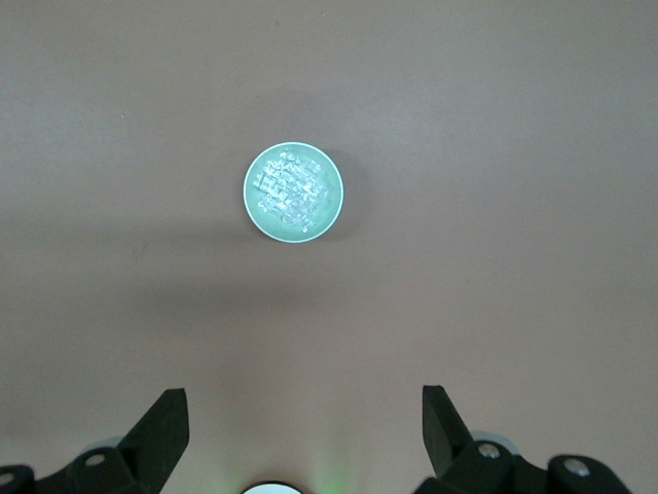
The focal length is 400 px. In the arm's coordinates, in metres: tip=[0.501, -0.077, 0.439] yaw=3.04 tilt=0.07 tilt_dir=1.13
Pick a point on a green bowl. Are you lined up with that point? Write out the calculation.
Green bowl: pixel (270, 223)
Spot straight below the gripper: (328, 235)
Error right in the image ≈ -0.080 m
Error up in the image ≈ 0.022 m
Image right, in the arm's axes = (cos(yaw), sin(yaw)) = (cos(3.04), sin(3.04)) = (-0.995, 0.101)
Image up, in the arm's axes = (-sin(yaw), cos(yaw)) = (-0.101, -0.995)
Move = error right × image right + error up × image up = -0.080 × (-0.995, 0.101) + 0.022 × (-0.101, -0.995) = (0.077, -0.030) m
Target = tip + move = (0.501, -0.077) + (0.077, -0.030) = (0.578, -0.107) m
Length of the move = √(0.077² + (-0.030)²) = 0.083 m
Lined up (within 0.02 m)? 0.083 ≥ 0.02, so no
